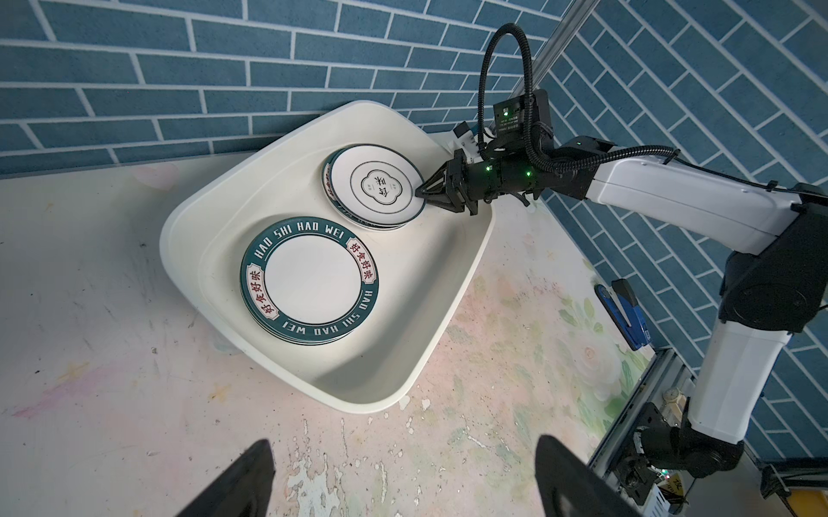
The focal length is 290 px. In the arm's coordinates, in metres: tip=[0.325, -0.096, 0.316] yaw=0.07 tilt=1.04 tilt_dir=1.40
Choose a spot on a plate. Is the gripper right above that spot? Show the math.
Plate: at (308, 266)
Going straight down, the gripper lands at: (303, 462)
Error right in the picture: about -0.030 m
Error up in the picture: about 0.227 m
Picture right, in the arm's axes = (cos(yaw), sin(yaw)) = (cos(0.07), sin(0.07)) = (0.998, 0.070)
Picture up, in the arm's axes = (-sin(yaw), cos(yaw)) = (-0.070, 0.998)
Move = error right * picture right + error up * picture up = -0.030 * (0.998, 0.070) + 0.227 * (-0.070, 0.998) = (-0.046, 0.224) m
New position = tip + move = (0.325, -0.096) + (-0.046, 0.224) = (0.279, 0.128) m
Length of the move = sqrt((-0.046)^2 + 0.224^2) = 0.229 m
Lined up (within 0.02 m)? 0.229 >= 0.02, so no
